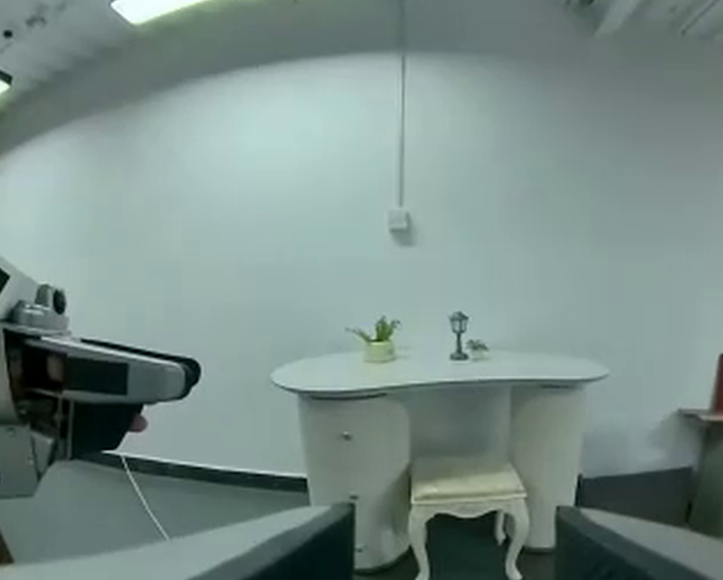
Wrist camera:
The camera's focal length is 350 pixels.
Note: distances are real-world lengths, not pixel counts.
I'm wondering how far the spot at pixel (497, 192) is from the spot at pixel (386, 398). about 1.08 m
How far off is the spot at pixel (435, 266) from whoever took this picture? about 1.61 m
So how far away from us is the spot at pixel (599, 460) in this picture? about 1.43 m
please estimate depth for the spot at pixel (497, 192) about 1.55 m
What's the range from the camera to the spot at pixel (497, 47)? about 1.55 m
From the camera, how far is the spot at pixel (118, 324)? about 1.99 m
Guess how far the spot at pixel (386, 398) is from the lens. about 1.12 m
